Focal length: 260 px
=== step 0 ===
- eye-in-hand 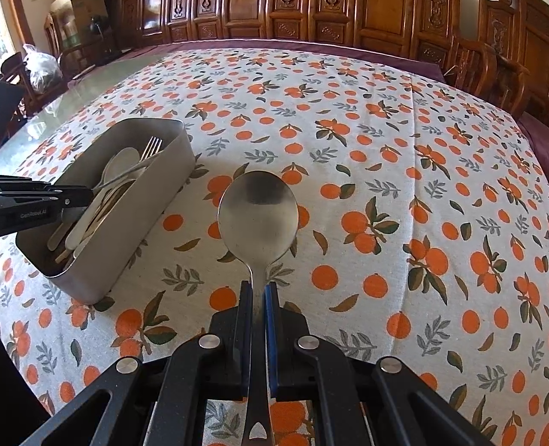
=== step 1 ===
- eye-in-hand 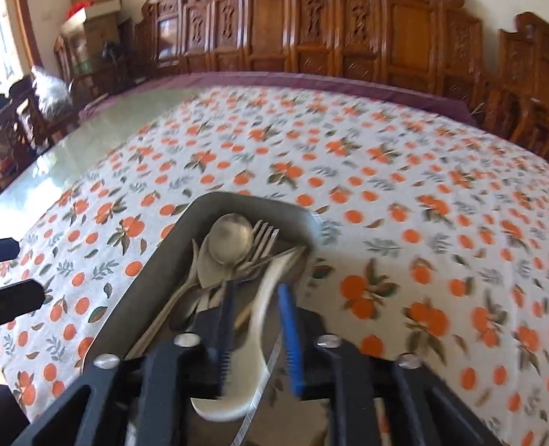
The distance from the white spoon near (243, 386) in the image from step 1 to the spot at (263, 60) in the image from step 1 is 141.4 cm.
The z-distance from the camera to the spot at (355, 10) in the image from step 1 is 88.5 cm.
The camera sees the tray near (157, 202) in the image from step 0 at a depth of 23.7 cm.
